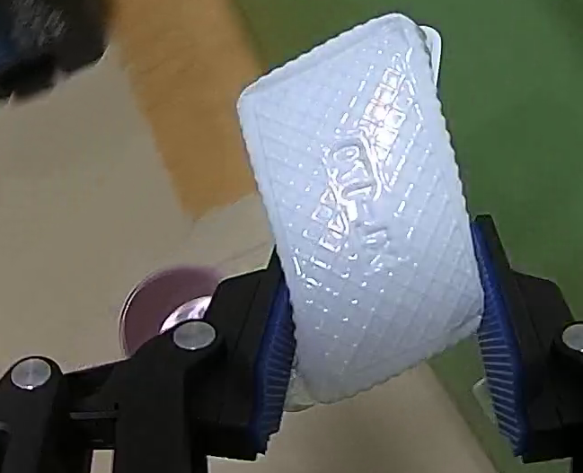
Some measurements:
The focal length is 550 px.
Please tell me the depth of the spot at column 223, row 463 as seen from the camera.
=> Approx. 0.919 metres.
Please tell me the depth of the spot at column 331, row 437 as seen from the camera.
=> Approx. 0.936 metres.
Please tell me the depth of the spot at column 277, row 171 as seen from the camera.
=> Approx. 0.108 metres.
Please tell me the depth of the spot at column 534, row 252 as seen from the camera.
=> Approx. 0.453 metres.
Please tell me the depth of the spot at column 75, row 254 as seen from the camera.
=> Approx. 1.001 metres.
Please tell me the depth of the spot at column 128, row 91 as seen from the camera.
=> Approx. 1.087 metres.
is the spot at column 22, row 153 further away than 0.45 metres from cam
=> Yes.
